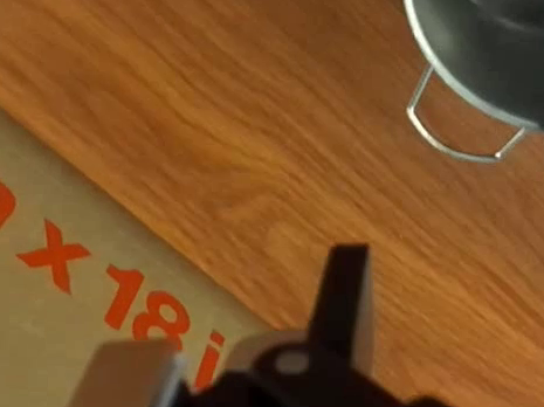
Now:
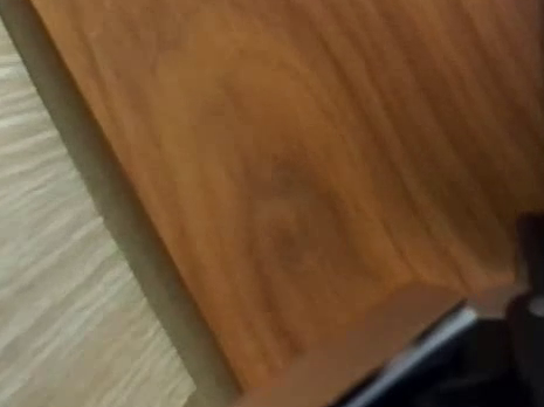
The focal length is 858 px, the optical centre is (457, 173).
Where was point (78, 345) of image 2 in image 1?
out of view
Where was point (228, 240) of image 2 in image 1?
out of view
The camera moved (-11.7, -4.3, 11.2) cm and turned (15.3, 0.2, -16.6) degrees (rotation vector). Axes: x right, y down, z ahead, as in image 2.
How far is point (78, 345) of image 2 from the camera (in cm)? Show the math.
Same point in image 1: out of view, so can't triangulate
Estimated depth ≈ 17.1 cm
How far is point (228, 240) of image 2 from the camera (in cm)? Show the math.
Same point in image 1: out of view, so can't triangulate
Estimated depth ≈ 19.1 cm
